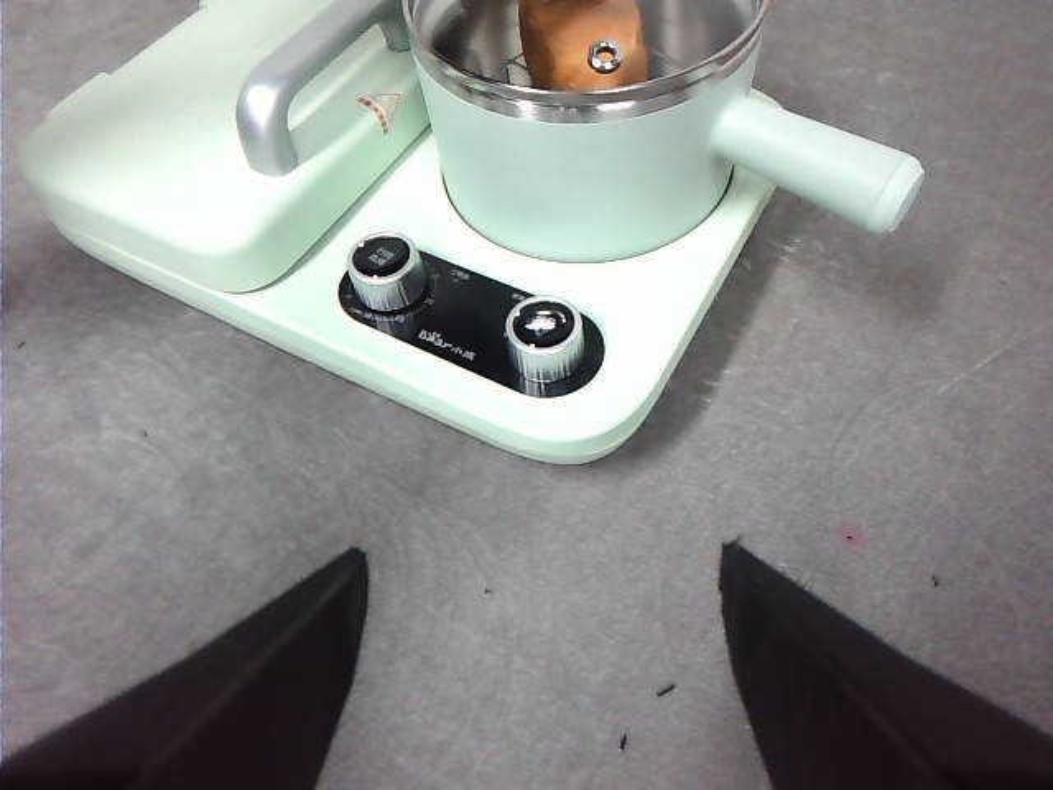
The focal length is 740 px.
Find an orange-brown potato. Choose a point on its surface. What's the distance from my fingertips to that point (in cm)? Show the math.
Where the fingertips would meet: pixel (545, 570), depth ≈ 12.3 cm
Orange-brown potato: pixel (558, 46), depth ≈ 32.8 cm
Forward = object depth - fingertip depth = 32.8 - 12.3 = 20.5 cm
Right of the fingertips ≈ 0.7 cm
Down from the fingertips ≈ -18.2 cm
Total distance = √(forward² + right² + down²) = √(20.5² + 0.7² + (-18.2)²) = 27.4 cm
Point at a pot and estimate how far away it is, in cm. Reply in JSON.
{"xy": [576, 167], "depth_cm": 31.2}
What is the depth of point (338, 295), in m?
0.353
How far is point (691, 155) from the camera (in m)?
0.321
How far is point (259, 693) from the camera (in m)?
0.085
